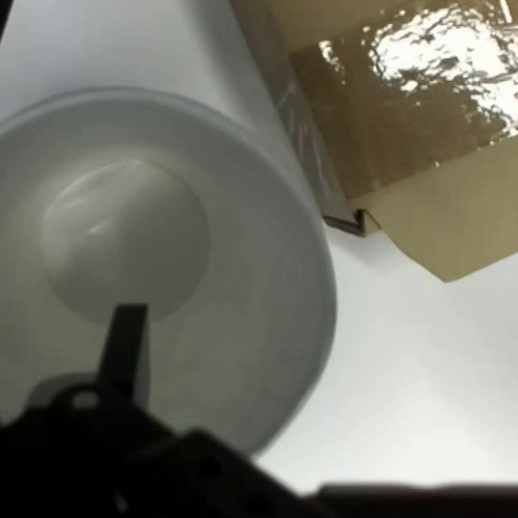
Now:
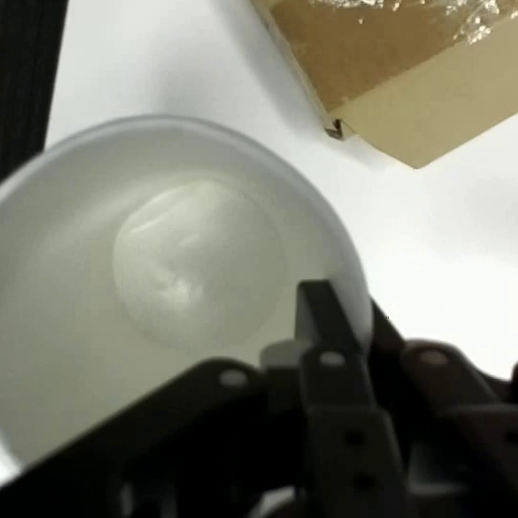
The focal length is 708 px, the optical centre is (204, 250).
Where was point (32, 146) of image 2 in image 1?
out of view
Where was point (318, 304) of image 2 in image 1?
on the gripper
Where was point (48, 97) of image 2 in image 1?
out of view
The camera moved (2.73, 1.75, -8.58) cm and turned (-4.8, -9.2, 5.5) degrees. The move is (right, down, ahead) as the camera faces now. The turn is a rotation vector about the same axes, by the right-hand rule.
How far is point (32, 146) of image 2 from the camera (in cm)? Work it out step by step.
Same point in image 1: out of view, so can't triangulate
Depth ≈ 112.1 cm
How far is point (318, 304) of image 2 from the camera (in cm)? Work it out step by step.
Same point in image 1: it moves with the camera, so can't triangulate
Depth ≈ 15.3 cm
